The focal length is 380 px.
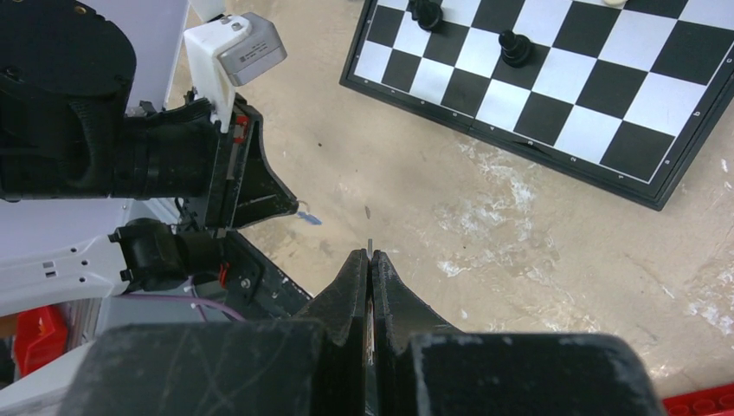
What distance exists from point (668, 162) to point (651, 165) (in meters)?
0.010

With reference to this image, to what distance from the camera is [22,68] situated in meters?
0.151

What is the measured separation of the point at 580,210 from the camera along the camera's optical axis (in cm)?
31.4

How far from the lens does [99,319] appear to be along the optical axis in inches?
31.76

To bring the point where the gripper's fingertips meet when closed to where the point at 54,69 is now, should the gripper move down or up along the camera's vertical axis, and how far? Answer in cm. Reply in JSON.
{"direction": "up", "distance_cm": 8.7}

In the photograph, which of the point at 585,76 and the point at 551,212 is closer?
the point at 585,76

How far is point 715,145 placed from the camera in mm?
265

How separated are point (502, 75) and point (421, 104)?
0.257 ft

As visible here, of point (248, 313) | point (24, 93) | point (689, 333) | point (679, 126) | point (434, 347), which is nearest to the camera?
point (434, 347)

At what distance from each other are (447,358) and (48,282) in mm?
486

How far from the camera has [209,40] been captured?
22.2 centimetres

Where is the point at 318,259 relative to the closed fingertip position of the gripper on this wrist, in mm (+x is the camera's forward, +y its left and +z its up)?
(327, 69, -32)

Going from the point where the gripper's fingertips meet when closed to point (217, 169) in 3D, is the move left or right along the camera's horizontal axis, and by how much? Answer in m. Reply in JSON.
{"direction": "left", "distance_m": 0.105}

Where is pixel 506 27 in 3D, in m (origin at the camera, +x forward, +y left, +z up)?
(0.314, -0.112, 0.156)

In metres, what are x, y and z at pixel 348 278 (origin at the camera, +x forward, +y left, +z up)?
(0.111, 0.008, -0.019)

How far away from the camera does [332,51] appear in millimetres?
437

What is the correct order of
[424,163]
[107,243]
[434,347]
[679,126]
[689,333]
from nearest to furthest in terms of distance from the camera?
[434,347] → [679,126] → [689,333] → [424,163] → [107,243]

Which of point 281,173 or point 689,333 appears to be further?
point 281,173

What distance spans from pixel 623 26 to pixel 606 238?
0.529 ft

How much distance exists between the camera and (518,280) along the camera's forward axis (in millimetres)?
346

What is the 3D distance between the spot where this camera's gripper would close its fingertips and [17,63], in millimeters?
166

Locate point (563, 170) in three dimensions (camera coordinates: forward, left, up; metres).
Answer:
(0.301, -0.153, 0.034)

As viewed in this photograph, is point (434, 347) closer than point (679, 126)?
Yes

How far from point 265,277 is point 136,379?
20.27 inches

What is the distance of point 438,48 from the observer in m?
0.348

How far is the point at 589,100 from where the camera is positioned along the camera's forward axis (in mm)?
287

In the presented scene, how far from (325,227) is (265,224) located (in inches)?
4.21
